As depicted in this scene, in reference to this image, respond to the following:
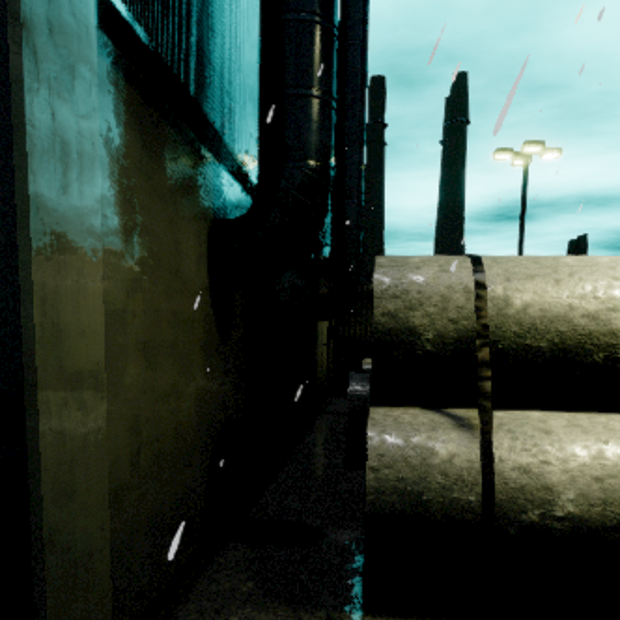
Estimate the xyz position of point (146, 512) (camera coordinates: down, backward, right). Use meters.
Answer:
(2.00, -5.51, -1.61)

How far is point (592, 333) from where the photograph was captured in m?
6.46

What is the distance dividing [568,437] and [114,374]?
171 inches

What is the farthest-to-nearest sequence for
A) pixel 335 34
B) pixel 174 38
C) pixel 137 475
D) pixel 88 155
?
1. pixel 335 34
2. pixel 174 38
3. pixel 137 475
4. pixel 88 155

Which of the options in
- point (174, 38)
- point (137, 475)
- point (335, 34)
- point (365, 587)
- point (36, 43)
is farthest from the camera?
point (335, 34)

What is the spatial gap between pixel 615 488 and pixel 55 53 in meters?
5.63

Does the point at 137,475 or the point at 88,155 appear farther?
the point at 137,475

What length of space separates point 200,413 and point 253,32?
21.7ft

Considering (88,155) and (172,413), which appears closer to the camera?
(88,155)

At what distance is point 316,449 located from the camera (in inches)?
567

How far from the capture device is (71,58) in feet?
13.3

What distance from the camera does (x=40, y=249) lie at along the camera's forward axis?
355cm

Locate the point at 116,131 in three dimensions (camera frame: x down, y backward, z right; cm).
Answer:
(-139, -521, -160)

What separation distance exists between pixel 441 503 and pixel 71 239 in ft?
13.0

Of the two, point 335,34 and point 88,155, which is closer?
point 88,155

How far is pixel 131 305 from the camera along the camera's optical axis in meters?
5.36

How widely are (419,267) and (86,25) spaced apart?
414 centimetres

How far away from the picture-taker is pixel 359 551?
23.9 ft

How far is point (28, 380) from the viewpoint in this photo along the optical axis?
3389mm

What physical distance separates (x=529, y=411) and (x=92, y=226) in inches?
188

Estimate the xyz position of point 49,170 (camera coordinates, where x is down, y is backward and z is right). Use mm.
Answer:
(-780, -3710, -1556)

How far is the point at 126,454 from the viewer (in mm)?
5095

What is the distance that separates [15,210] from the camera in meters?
3.42
